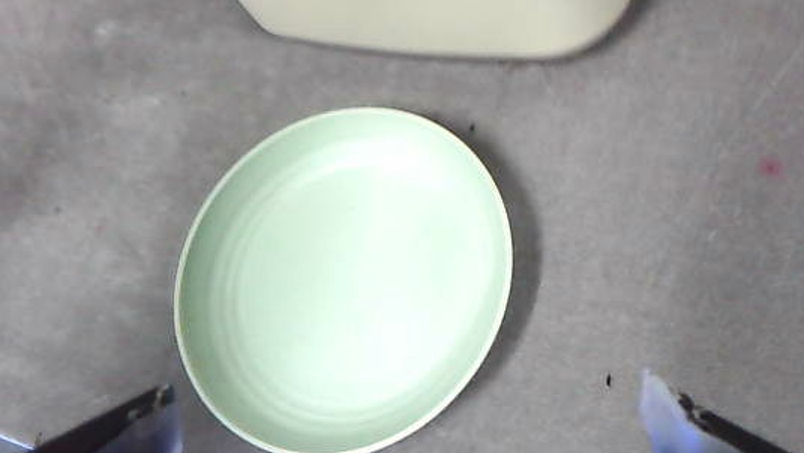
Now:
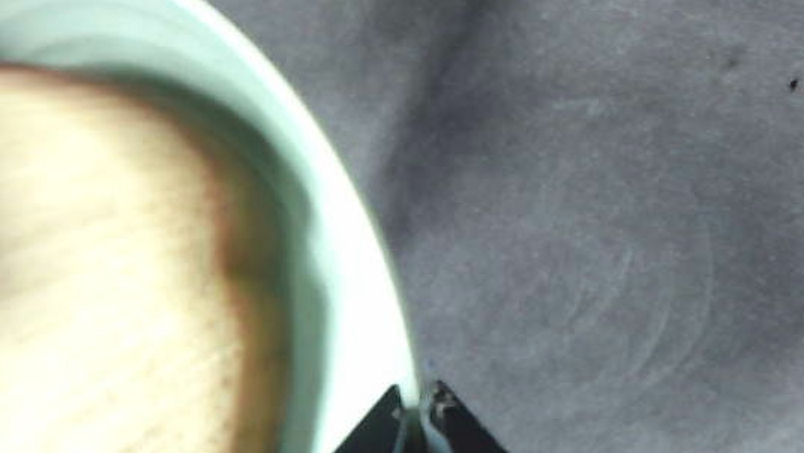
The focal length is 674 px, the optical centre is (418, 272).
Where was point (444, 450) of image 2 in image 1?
on the gripper
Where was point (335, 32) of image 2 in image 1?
[157, 152]
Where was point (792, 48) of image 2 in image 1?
[465, 107]
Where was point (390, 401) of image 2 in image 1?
on the gripper
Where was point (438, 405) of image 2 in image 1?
on the gripper
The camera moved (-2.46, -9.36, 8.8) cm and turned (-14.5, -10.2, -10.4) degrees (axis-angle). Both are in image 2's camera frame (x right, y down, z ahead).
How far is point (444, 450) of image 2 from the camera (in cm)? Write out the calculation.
Match in image 1: it moves with the camera, so can't triangulate
Depth ~ 10.2 cm
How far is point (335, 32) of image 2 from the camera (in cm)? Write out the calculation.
Match in image 1: (157, 152)
Lens distortion: small
With the camera's turn undone = (157, 152) rotated by (14.5, 10.2, 10.4) degrees = (313, -63)
Parallax in y = -63 - 32 = -95 px
Pixels from centre = -63 - 272 = -335 px
Depth = (focal length * move down - pixels from centre * move ahead) / parallax = (674 * (-9.36) - (-335) * 8.8) / (-95) = (-6308.64 - (-2948)) / (-95) = -3360.64 / (-95) = 35.4 cm
